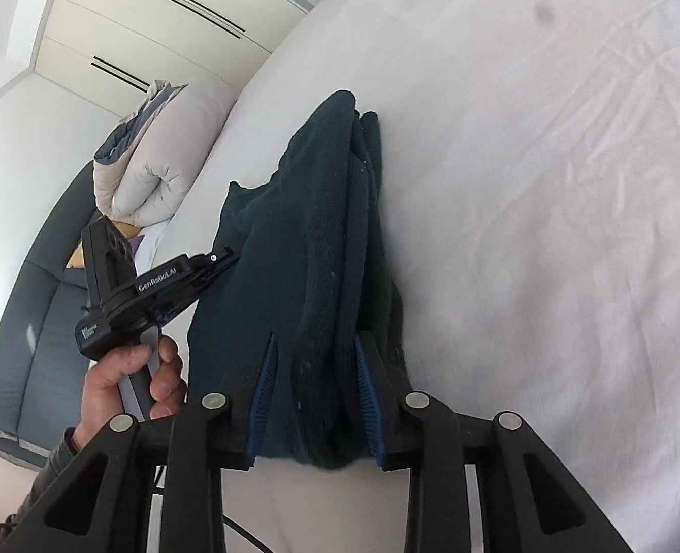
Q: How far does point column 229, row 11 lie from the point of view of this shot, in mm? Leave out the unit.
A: 1746
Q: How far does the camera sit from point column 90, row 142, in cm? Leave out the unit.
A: 199
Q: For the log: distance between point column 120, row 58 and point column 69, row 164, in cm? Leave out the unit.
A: 107
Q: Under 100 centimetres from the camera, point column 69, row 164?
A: no
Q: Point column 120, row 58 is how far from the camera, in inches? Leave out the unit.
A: 70
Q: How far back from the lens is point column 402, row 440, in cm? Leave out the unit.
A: 7
